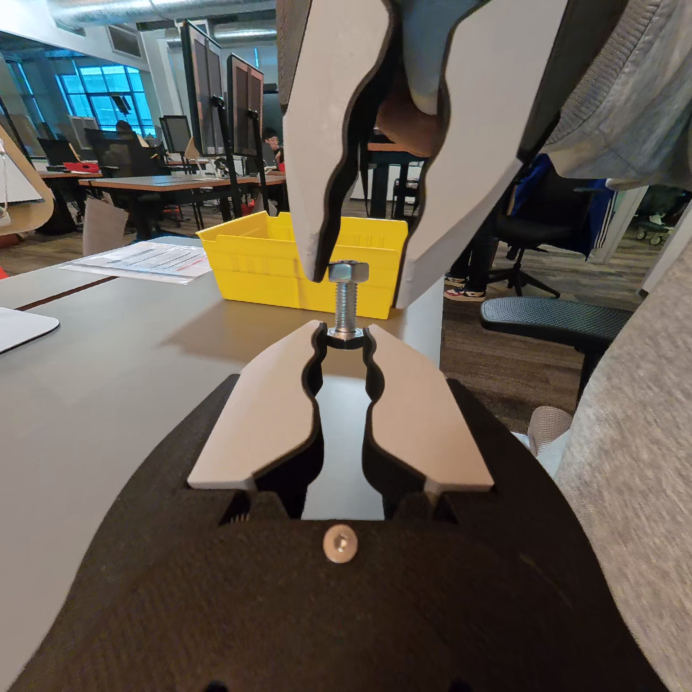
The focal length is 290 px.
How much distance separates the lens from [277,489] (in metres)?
0.068

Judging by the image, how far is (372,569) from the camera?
4.7cm

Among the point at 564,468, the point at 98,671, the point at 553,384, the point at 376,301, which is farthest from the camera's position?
the point at 553,384

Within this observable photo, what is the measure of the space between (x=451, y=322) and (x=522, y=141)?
1954mm

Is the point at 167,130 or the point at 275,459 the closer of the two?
the point at 275,459

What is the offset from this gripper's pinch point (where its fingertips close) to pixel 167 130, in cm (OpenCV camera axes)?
(-178.7, -215.5, 276.8)

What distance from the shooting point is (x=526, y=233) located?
6.229 feet

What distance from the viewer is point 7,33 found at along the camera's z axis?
14.982 ft

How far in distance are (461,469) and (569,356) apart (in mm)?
1987

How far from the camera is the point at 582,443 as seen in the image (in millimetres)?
166

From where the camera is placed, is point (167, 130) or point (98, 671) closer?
point (98, 671)

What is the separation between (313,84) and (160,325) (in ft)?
1.270

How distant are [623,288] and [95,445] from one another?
3.481 metres

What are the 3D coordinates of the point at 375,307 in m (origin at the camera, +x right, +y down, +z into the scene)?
(0.041, -0.054, 0.408)

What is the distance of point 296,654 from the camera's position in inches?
1.54

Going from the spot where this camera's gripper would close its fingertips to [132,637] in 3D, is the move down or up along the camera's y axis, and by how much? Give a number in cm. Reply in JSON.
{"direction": "down", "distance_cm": 5.0}

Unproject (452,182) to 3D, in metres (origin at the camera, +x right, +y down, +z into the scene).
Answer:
(0.032, -0.050, 0.089)

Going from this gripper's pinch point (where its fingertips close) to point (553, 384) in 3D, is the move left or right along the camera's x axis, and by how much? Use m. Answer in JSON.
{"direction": "right", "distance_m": 1.022}

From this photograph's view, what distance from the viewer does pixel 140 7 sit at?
444.8 centimetres

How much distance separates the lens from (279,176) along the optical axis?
3250 millimetres

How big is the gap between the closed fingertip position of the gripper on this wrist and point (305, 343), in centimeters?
3.8

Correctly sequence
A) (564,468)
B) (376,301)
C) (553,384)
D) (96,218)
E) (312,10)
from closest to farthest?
(312,10)
(564,468)
(376,301)
(553,384)
(96,218)

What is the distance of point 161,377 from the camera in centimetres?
30.2

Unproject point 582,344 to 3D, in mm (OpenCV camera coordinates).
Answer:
(275, -2, 337)

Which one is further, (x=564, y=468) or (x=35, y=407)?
(x=35, y=407)

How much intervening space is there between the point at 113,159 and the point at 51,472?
372.8 centimetres

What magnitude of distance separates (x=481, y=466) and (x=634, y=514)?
0.148 meters
